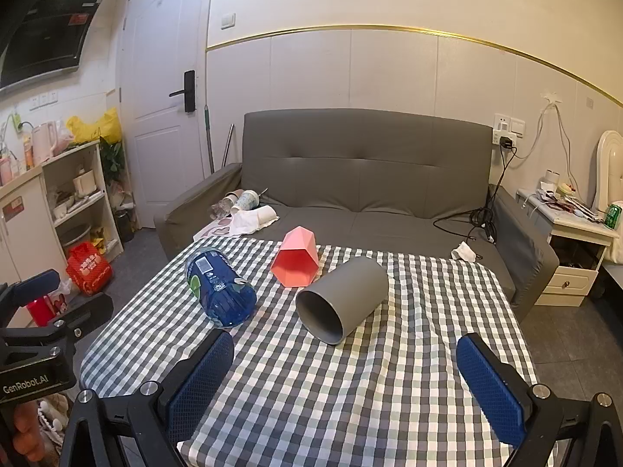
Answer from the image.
closer one (the pink faceted plastic cup located at <297, 263>, the plain grey cylindrical cup located at <342, 300>): the plain grey cylindrical cup
the grey sofa located at <364, 172> range from camera: 1.112 m
required jaw opening for the plain grey cylindrical cup located at <342, 300>: 0.066 m
the pink faceted plastic cup located at <297, 263> grip opening: 0.062 m
est. length of the pink faceted plastic cup located at <297, 263>: 0.095 m
the plain grey cylindrical cup located at <342, 300> tip-to-tip length: 0.117 m
